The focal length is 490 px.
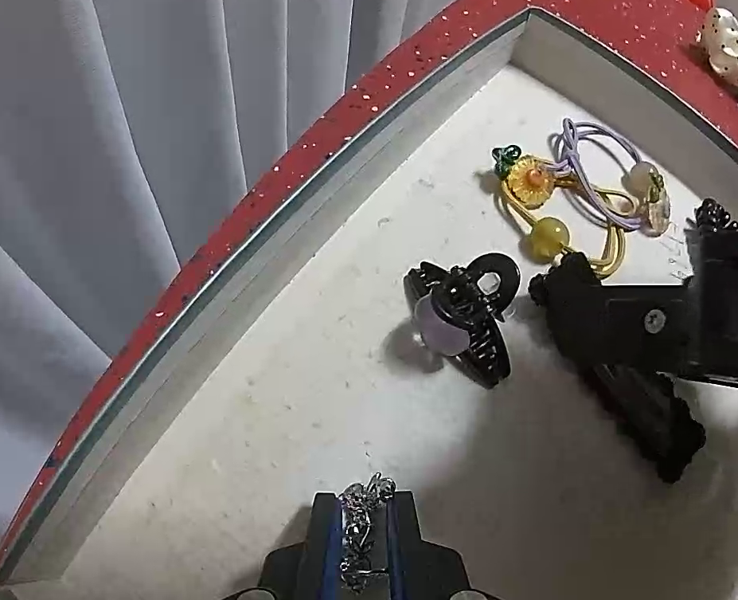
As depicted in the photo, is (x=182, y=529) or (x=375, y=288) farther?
(x=375, y=288)

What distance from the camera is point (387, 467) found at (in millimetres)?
129

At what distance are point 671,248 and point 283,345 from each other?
160mm

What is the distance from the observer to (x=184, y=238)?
1.543ft

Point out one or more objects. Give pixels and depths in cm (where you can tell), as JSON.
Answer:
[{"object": "small silver metal chain", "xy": [365, 532]}, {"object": "black scalloped snap clip", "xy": [660, 423], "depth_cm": 13.3}]

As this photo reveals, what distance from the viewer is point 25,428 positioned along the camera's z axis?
42.5cm

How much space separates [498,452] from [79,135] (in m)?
0.295

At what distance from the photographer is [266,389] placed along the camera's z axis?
0.446 ft

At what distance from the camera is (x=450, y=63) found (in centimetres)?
16.3

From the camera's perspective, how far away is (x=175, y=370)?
0.382ft

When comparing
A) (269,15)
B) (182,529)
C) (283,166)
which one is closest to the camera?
(182,529)

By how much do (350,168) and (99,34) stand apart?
20.2cm

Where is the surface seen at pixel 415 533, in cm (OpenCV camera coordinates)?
(1.0, 4.8, 9.3)

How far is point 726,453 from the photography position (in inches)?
5.55

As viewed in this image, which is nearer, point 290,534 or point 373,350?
point 290,534

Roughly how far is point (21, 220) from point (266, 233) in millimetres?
279

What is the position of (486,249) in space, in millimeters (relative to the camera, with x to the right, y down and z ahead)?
(40, -18, 164)

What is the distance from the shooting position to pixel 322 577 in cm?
7.7
